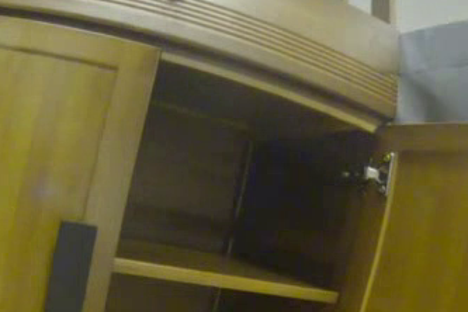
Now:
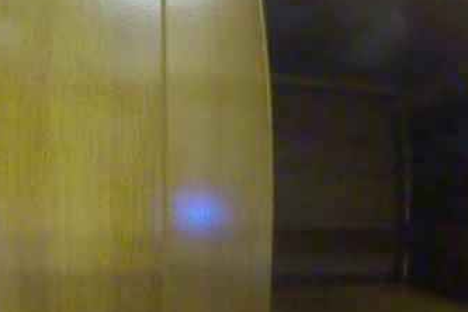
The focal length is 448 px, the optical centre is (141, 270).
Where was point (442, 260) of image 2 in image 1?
[251, 243]
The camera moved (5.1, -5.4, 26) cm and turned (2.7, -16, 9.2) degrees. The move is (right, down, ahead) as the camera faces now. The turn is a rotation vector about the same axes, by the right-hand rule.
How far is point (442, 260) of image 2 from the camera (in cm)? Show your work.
In image 1: (251, 243)
Lens distortion: too large to triangulate
Estimated depth ~ 41.3 cm
